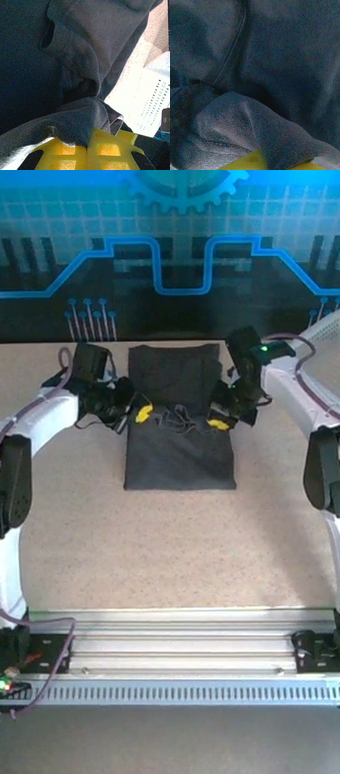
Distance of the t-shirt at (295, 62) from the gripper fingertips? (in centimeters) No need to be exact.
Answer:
I'd put it at 7 centimetres.
